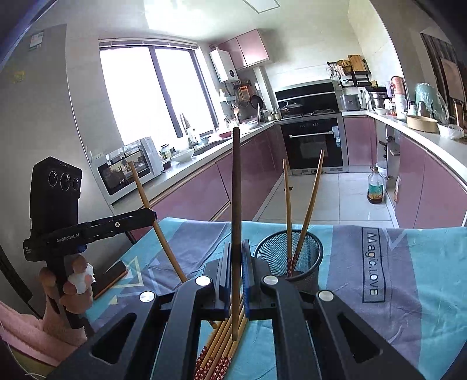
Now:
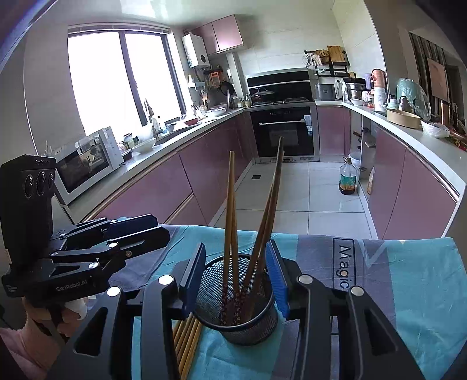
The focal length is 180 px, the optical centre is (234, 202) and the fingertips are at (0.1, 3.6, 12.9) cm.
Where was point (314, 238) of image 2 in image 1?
[346, 227]
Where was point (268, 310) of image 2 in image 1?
[317, 265]
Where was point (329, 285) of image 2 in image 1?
[360, 263]
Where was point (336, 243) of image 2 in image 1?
[364, 231]
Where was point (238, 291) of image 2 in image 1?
[291, 257]
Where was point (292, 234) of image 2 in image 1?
[328, 225]
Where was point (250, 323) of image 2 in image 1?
[305, 274]
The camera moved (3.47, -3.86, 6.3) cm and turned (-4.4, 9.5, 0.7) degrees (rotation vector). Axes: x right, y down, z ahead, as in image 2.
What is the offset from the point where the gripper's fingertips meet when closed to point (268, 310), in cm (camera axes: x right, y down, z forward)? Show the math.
Same point in image 1: (317, 265)
Lens distortion: too large to triangulate
Depth by eye ≈ 13.2 cm
Right of the camera ≈ 2.9 cm
Down from the camera ≈ 9.2 cm
Offset = (right, down, depth) - fingertips = (2.9, 9.2, 13.2) - (0.1, 3.6, 12.9) = (2.8, 5.6, 0.3) cm
Between the fingers? no
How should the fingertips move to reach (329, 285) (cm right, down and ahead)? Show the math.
Same point in image 1: (360, 263)
Lens distortion: large, but it has little effect on this depth
With the camera's turn undone = (360, 263) rotated by (4.4, -9.5, -0.7) degrees = (318, 242)
Parallax in y = 242 - 285 = -43 px
Pixels from centre = 242 - 202 = 40 px
Depth = (focal length · move down - pixels from centre · move ahead) / parallax = (180 · (-3.86) - 40 · 6.3) / (-43) = (-694.8 - 252) / (-43) = -946.8 / (-43) = 22.0 cm
Right of the camera ≈ 14.2 cm
Down from the camera ≈ 12.3 cm
Offset = (right, down, depth) - fingertips = (14.2, 12.3, 22.0) - (0.1, 3.6, 12.9) = (14.1, 8.7, 9.1) cm
Between the fingers? no
